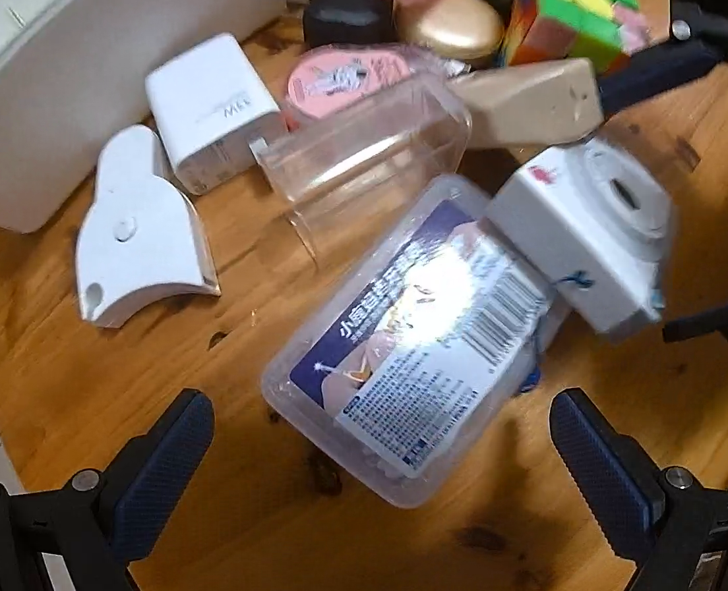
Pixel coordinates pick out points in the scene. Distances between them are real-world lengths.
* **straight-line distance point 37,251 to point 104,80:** 103 mm.
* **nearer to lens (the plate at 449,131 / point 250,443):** Not found.
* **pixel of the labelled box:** 411,337
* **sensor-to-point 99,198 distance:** 152 mm.
